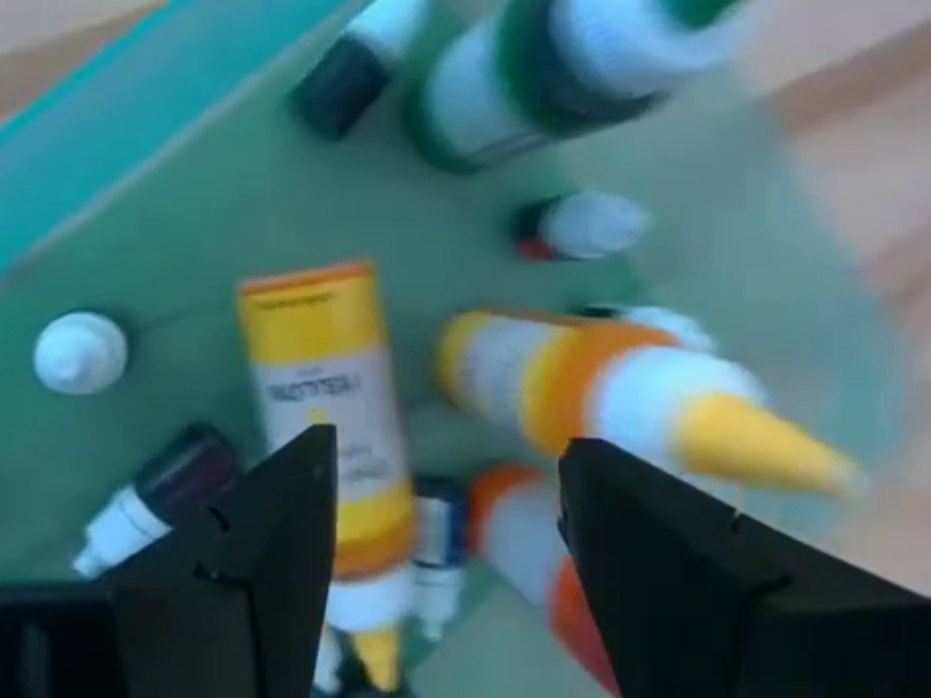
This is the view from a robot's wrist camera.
If the arm picks up the yellow bottle at pixel x=309, y=311 and sets it down on the green bottle at pixel x=577, y=59, is its sideways motion in the image rightward? Return JSON.
Answer:
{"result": "yes"}
If this photo were flipped top-to-bottom, on which side of centre would the yellow bottle at pixel x=309, y=311 be: left or right? Return JSON.
Answer:
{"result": "left"}
